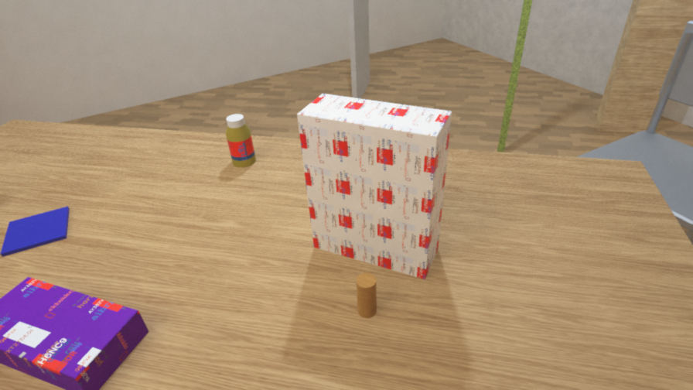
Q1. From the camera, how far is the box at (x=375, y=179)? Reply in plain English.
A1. The distance between the lens and the box at (x=375, y=179) is 49.5 centimeters.

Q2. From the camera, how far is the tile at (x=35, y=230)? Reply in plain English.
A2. The distance between the lens and the tile at (x=35, y=230) is 66.4 centimeters.

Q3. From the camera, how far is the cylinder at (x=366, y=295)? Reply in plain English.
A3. The distance between the lens and the cylinder at (x=366, y=295) is 48.2 centimeters.

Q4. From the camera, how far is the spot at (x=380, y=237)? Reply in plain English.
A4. The distance between the lens and the spot at (x=380, y=237) is 54.2 centimeters.

